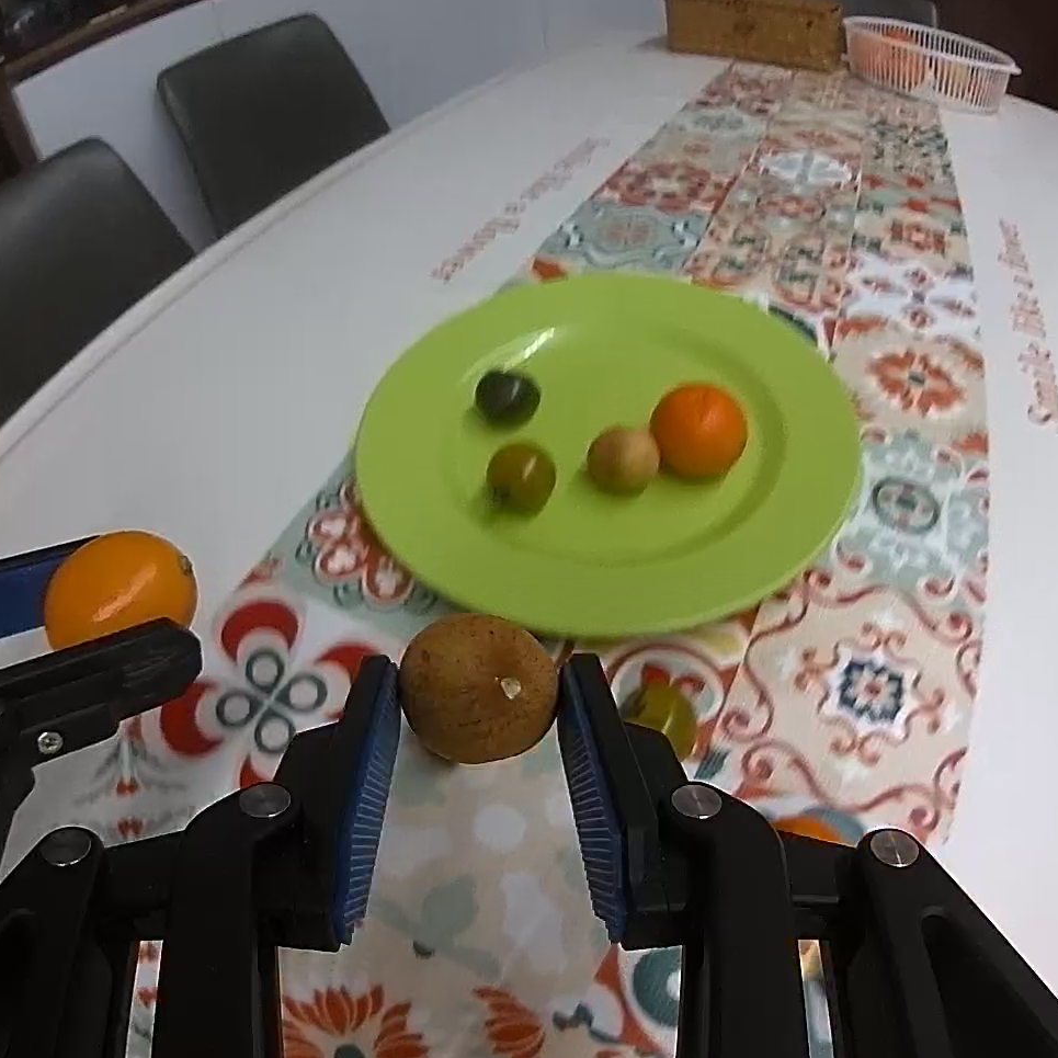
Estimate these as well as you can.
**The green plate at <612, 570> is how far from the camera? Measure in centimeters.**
23.7cm

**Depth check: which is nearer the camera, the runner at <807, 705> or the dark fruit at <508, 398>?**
the runner

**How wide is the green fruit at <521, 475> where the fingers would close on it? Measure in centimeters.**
2.6cm

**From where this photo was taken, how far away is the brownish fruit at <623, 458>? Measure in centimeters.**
25.6cm

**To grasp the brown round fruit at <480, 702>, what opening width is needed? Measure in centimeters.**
2.6cm

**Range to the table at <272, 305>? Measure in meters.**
0.442m

